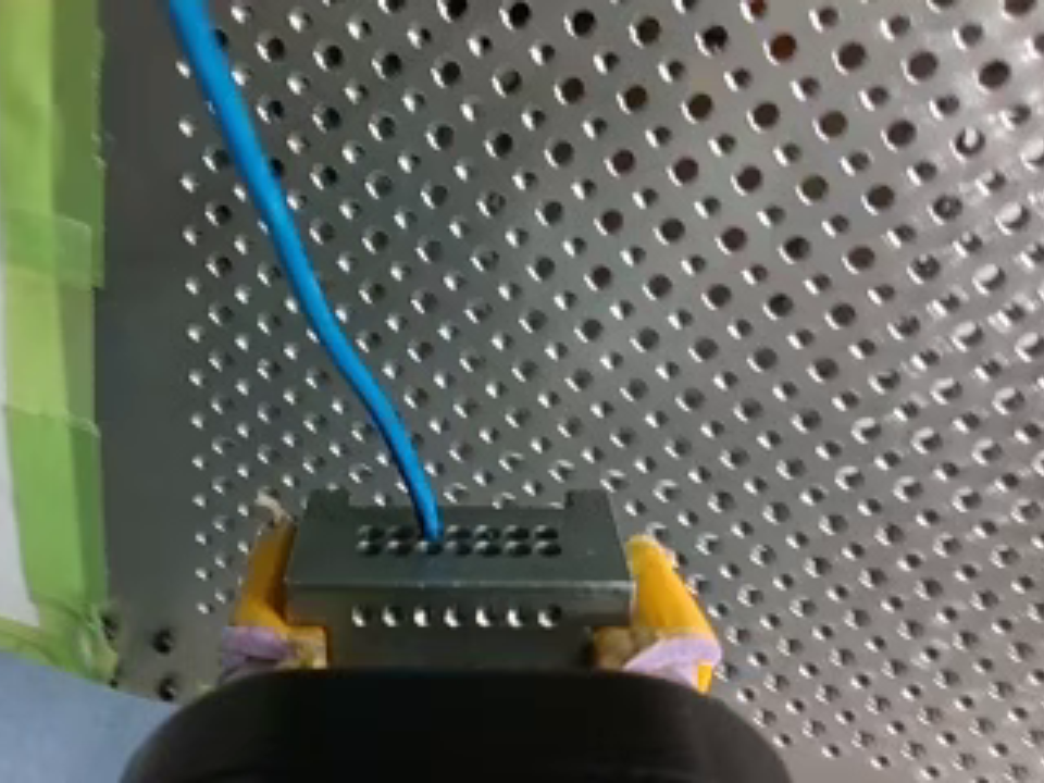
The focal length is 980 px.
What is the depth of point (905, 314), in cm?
32.2
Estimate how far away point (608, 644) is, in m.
0.122
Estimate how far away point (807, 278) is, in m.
0.320
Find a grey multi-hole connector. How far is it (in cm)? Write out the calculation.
Location: (487, 598)
Edges: (288, 582), (627, 578)
Size in the image = √((627 - 288)² + (582 - 578)²) = 339 px
True size ≈ 4.2 cm
Depth = focal length · true size / size in the image = 980 · 4.2 / 339 = 12.1 cm
